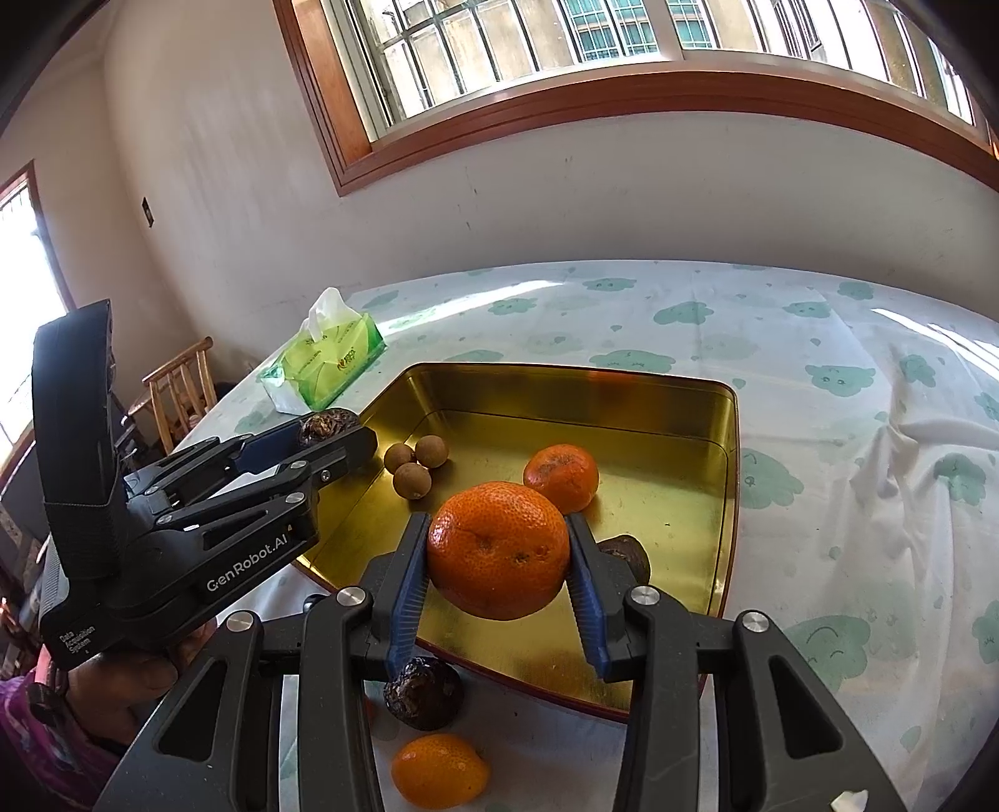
Numbering the items starting from the image's left edge, which gets number 1, the small dark round fruit located at column 640, row 559 or the dark wrinkled fruit located at column 317, row 426?
(A) the small dark round fruit
(B) the dark wrinkled fruit
(B) the dark wrinkled fruit

Where would you grab the dark wrinkled fruit located at column 317, row 426, its left or right side, to pull it in toward the middle of the image?
(A) left
(B) right
(B) right

Rejecting the object shown lower in the frame, which of the dark wrinkled fruit located at column 317, row 426 or the small dark round fruit located at column 640, row 559 would be chosen?
(A) the dark wrinkled fruit
(B) the small dark round fruit
(A) the dark wrinkled fruit

If the small orange fruit located at column 563, row 472 were moved to exactly where the large orange located at column 497, row 539 is, would it look bigger in the photo?
(A) yes
(B) no
(A) yes

